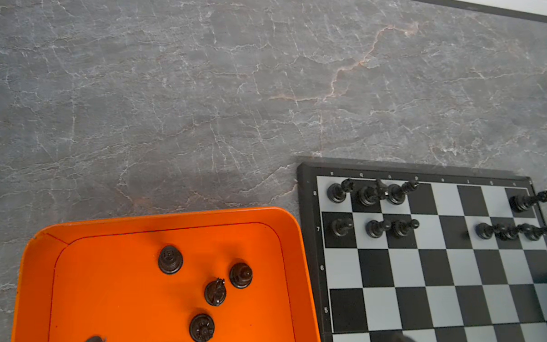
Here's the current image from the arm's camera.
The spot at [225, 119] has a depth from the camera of thirty-one centimetres.
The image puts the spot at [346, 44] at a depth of thirty-nine centimetres.
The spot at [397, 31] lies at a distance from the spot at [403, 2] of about six centimetres.
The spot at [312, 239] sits twenty-eight centimetres from the camera.
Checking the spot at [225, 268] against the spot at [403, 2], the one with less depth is the spot at [225, 268].
